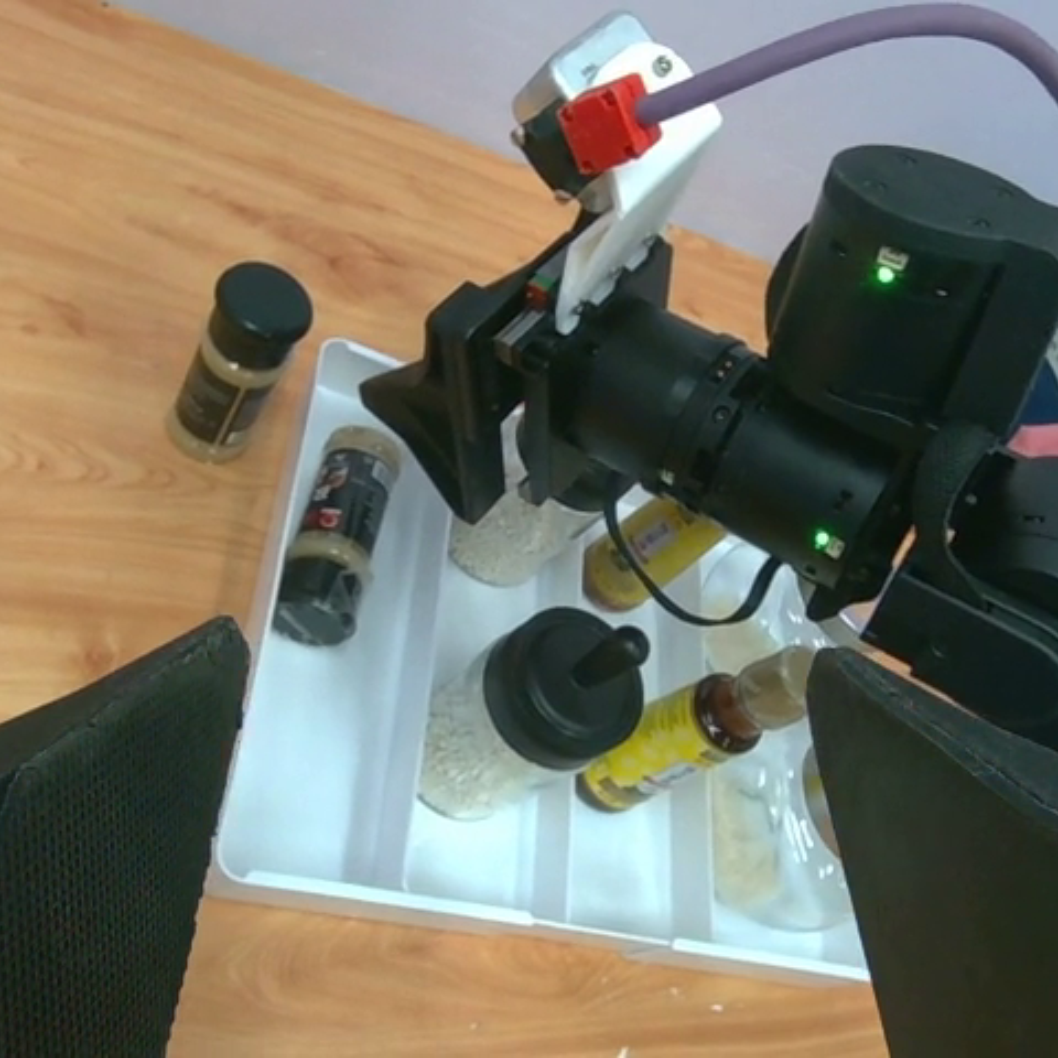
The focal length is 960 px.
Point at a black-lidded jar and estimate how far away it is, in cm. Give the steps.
Pixel: (263, 307)
Endpoints: (197, 348), (278, 377)
Size in pixels = √((278 - 197)² + (377 - 348)²) = 86 px
True size ≈ 3.6 cm
Depth = focal length · true size / size in pixels = 960 · 3.6 / 86 = 40.2 cm
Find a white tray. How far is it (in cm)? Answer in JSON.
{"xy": [569, 871], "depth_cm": 44.2}
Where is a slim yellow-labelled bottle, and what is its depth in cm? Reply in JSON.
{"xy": [666, 552], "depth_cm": 49.2}
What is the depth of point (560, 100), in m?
0.250
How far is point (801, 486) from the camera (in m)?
0.283
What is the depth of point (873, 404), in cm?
26.1
